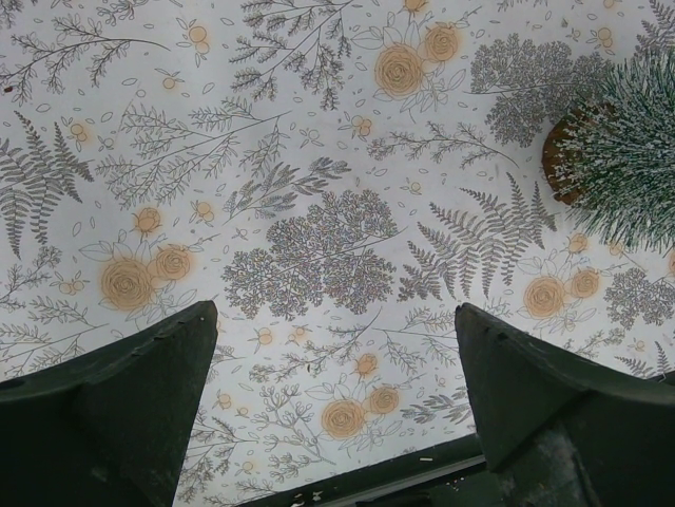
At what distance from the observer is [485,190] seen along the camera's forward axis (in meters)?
0.35

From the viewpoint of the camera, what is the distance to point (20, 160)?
1.019ft

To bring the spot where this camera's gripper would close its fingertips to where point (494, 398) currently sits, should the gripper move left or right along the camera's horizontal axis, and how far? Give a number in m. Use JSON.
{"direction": "right", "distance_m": 0.044}

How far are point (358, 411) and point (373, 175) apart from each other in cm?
21.1

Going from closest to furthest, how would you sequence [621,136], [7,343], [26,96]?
[621,136] < [26,96] < [7,343]

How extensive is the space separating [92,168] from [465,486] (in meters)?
0.44

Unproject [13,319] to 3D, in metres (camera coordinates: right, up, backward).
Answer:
(-0.264, -0.050, -0.330)

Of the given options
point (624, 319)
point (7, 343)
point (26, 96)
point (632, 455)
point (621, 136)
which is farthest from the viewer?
point (624, 319)

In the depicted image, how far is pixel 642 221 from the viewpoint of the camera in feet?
0.94

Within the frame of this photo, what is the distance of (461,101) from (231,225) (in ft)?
0.70

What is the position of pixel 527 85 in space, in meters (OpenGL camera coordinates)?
(0.158, 0.144, -0.342)

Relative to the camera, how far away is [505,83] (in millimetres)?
340

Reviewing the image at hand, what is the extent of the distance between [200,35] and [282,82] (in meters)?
0.07

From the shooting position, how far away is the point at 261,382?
0.36 metres

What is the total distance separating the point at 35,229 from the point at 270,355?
0.696ft

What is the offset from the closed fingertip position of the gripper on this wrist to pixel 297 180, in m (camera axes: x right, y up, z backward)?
(-0.031, 0.082, -0.186)

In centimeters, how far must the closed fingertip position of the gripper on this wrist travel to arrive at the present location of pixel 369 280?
20.8

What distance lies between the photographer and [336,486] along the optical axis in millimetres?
389

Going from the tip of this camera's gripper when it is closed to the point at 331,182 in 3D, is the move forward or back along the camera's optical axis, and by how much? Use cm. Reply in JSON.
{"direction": "forward", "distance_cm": 18.9}

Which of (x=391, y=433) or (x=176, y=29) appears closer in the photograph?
(x=176, y=29)

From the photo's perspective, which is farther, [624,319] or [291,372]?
[624,319]

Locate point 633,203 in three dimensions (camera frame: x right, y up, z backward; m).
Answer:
(0.202, 0.037, -0.279)

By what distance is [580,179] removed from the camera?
0.987 feet

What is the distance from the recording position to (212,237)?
0.34m

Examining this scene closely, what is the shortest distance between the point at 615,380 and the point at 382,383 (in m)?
0.31

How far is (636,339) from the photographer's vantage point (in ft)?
1.29

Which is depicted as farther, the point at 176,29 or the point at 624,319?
the point at 624,319
